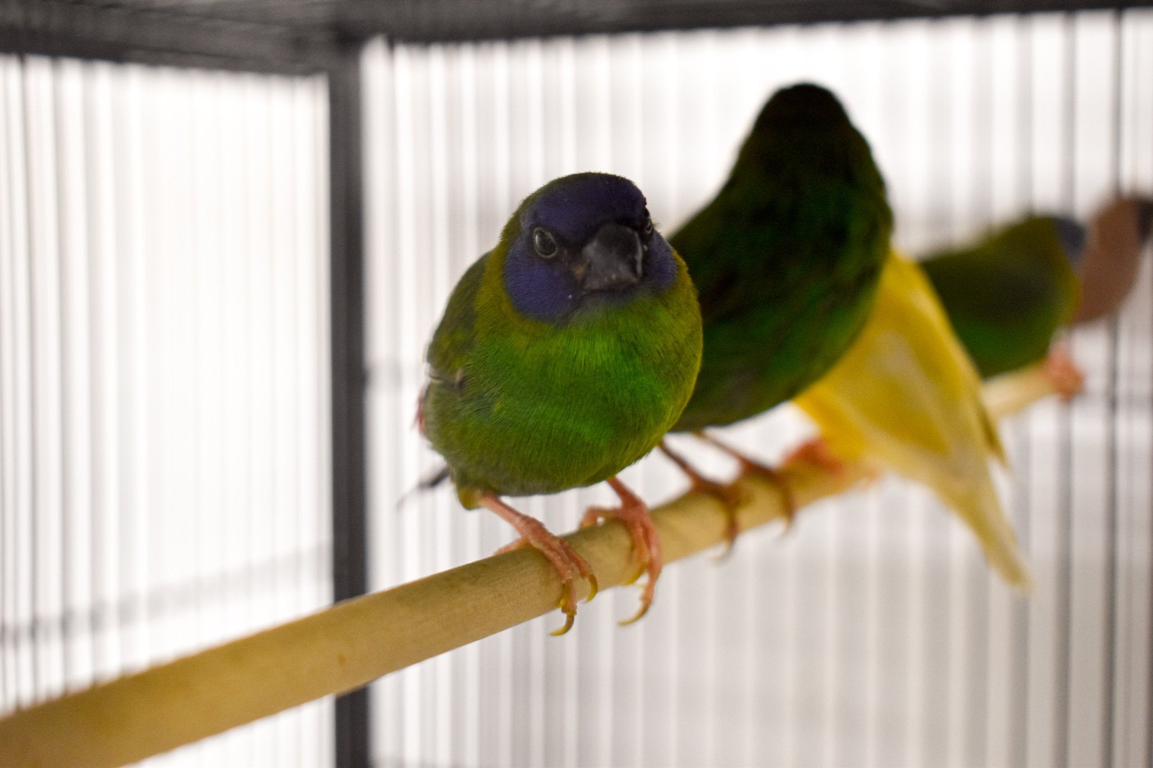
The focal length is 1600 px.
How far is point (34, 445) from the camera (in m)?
0.413
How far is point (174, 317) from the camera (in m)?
0.472
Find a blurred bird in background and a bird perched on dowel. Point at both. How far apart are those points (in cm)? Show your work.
Blurred bird in background: pixel (783, 267), depth ≈ 32.6 cm
Bird perched on dowel: pixel (563, 363), depth ≈ 26.2 cm
Gap across the image ≈ 4.9 cm
Depth gap = 32.6 − 26.2 = 6.4 cm
Straight-line distance = √(gap across the image² + depth gap²) = √(4.9² + 6.4²) = 8.1 cm
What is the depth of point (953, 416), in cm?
41.1
